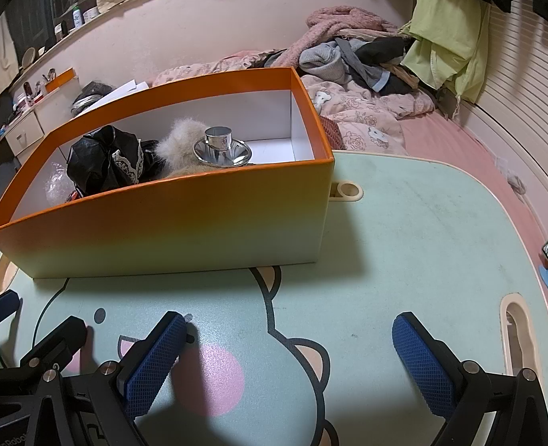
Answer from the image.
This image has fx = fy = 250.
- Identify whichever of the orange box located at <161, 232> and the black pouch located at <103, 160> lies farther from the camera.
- the black pouch
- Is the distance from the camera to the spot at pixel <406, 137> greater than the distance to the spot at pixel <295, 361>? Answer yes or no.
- yes
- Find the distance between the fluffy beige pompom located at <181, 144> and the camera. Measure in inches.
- 5.7 in
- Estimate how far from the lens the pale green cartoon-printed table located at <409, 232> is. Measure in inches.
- 5.5 in
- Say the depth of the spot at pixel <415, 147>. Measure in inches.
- 20.5 in
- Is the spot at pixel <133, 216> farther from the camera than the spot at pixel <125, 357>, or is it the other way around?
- the spot at pixel <133, 216>
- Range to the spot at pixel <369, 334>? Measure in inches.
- 4.0 in
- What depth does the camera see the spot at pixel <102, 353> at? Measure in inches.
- 3.9 in
